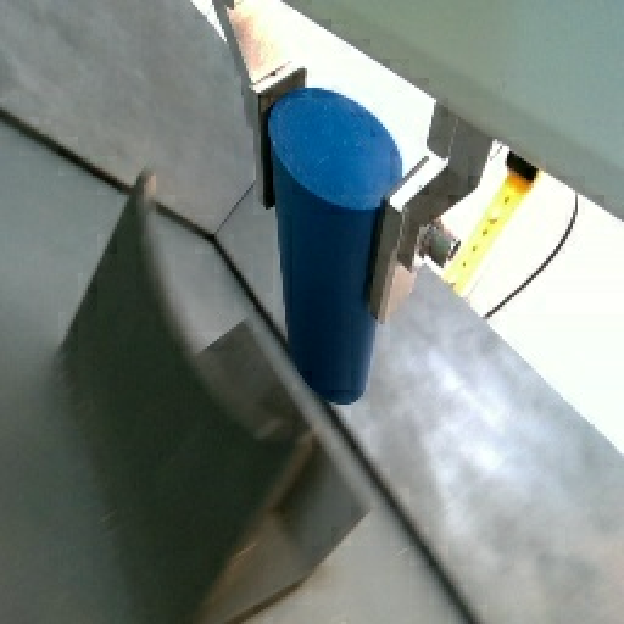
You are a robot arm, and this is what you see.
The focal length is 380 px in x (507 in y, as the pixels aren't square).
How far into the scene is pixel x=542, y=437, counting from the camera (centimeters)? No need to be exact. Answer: approx. 34 centimeters
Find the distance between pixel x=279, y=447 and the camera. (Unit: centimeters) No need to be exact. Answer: approx. 10 centimeters
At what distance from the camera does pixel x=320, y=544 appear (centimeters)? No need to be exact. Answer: approx. 18 centimeters
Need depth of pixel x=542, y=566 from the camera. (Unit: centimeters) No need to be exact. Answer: approx. 28 centimeters
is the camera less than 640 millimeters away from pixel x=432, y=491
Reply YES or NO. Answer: YES
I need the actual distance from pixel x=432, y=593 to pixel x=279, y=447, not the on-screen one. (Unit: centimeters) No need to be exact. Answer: approx. 22 centimeters
